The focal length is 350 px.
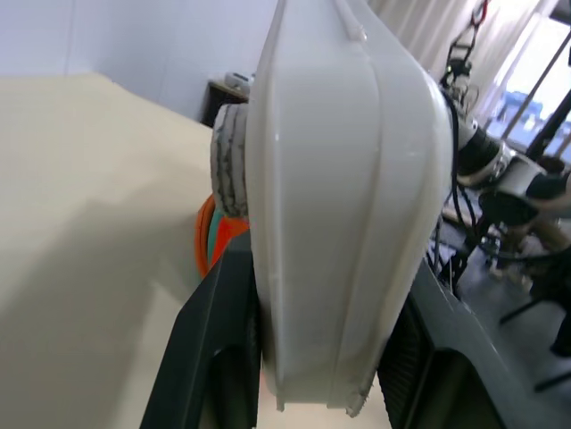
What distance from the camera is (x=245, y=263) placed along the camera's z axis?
0.07 metres

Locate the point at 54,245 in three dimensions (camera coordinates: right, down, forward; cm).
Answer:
(-18.9, 2.4, 28.6)

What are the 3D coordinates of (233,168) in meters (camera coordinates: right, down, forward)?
(-0.009, -0.008, 0.063)

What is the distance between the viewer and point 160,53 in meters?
0.81

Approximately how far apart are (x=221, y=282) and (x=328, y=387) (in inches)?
1.21

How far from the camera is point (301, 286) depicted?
2.21 inches

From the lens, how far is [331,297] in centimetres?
5.7

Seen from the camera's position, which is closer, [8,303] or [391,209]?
[391,209]

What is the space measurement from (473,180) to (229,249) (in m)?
0.39

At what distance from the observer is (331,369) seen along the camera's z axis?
0.07m

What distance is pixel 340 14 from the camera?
0.228 ft

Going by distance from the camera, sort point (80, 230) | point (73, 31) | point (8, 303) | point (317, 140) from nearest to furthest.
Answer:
point (317, 140), point (8, 303), point (80, 230), point (73, 31)

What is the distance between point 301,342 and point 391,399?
0.02m

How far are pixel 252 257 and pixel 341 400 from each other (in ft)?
0.12

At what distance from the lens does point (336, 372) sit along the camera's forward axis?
6.7 centimetres

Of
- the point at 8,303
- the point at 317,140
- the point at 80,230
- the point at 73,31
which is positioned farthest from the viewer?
the point at 73,31

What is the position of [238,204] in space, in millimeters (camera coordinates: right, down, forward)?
(-8, -2, 64)

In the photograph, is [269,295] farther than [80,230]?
No

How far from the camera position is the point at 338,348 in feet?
0.21

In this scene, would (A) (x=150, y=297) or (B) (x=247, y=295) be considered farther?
(A) (x=150, y=297)

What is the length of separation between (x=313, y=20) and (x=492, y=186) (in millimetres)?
392

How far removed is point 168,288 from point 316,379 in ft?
0.81

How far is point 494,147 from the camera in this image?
37.3 centimetres
